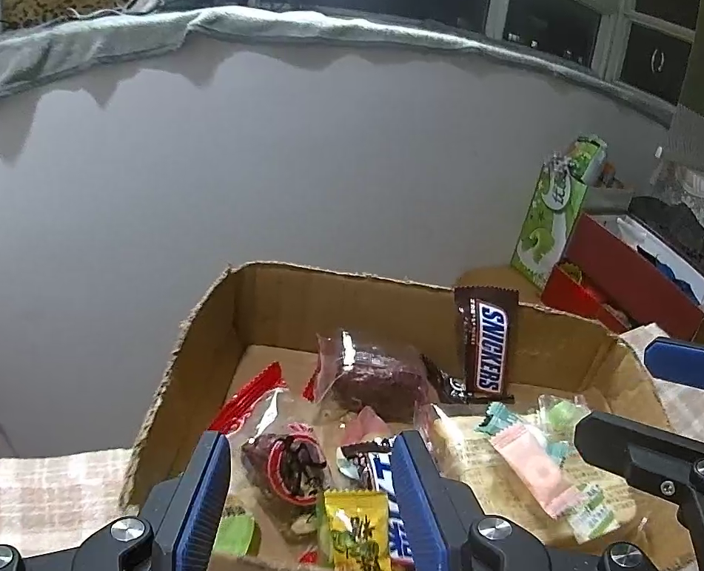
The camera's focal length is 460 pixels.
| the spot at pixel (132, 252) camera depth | 57.0 centimetres |
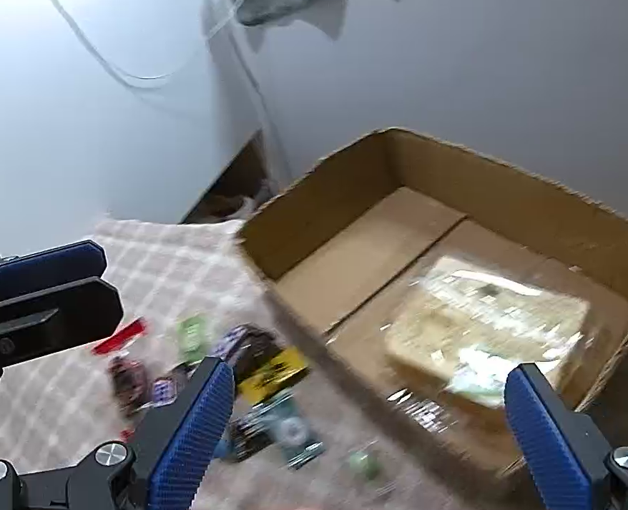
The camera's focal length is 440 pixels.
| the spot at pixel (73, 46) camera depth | 51.3 centimetres |
